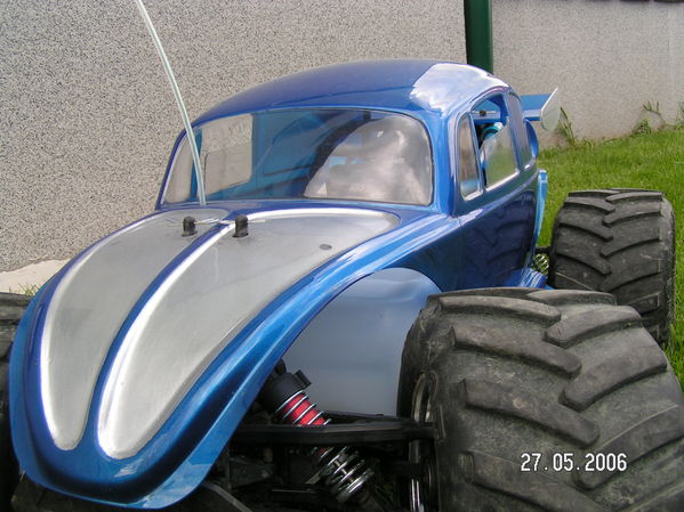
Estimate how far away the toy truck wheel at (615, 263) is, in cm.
81.9
